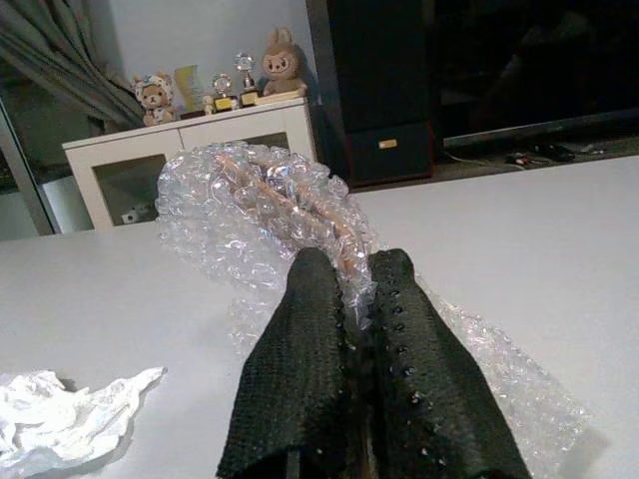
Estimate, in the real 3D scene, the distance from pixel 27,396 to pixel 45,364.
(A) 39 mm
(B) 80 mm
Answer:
B
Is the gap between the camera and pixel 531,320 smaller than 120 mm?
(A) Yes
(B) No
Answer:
B
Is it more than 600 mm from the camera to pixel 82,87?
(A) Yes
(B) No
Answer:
A
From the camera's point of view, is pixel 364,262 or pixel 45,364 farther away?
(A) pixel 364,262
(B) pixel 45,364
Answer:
B
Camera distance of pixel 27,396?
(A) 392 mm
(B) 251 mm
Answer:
B
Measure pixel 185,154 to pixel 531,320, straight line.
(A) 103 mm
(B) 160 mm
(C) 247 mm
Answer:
C
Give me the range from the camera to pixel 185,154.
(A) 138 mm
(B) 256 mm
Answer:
A
